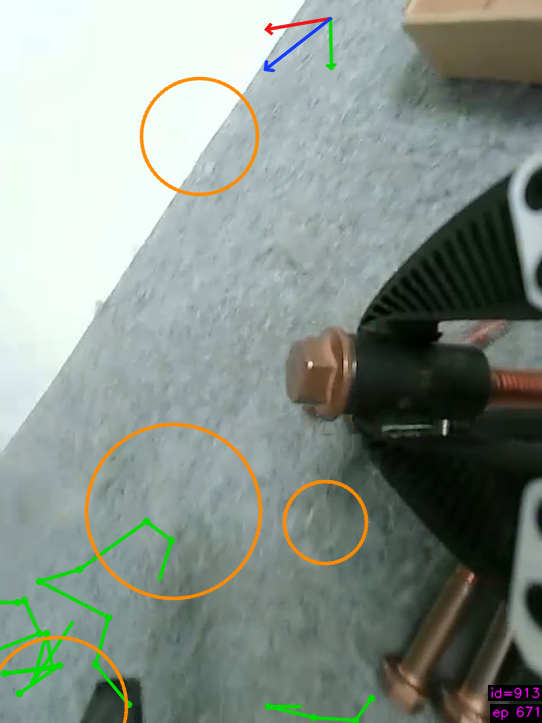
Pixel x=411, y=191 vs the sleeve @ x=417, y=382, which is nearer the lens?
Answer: sleeve @ x=417, y=382
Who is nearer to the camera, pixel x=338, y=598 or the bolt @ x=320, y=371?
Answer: bolt @ x=320, y=371
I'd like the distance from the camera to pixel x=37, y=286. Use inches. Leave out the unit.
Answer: 17.0
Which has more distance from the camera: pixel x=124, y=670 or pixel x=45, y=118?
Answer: pixel x=45, y=118
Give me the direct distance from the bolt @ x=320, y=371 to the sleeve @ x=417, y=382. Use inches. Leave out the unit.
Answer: 0.8
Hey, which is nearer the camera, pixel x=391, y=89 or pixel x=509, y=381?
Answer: pixel x=509, y=381
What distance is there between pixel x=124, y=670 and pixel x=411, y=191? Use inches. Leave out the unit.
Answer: 11.3
